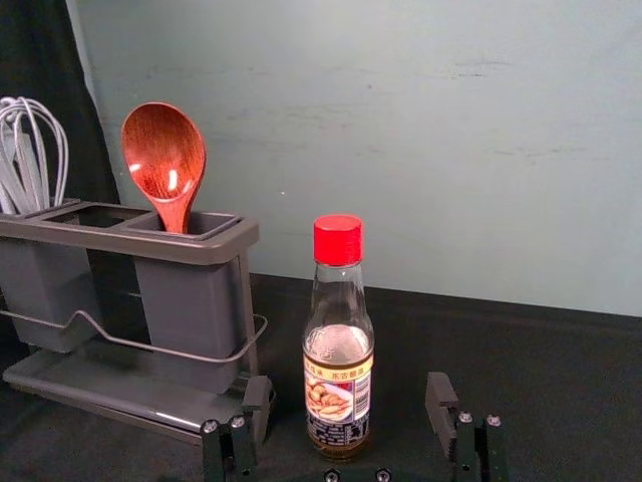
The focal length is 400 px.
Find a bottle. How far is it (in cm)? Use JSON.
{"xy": [338, 387], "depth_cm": 24.8}
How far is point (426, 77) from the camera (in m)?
0.684
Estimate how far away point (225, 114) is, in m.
0.806
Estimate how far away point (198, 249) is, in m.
0.225
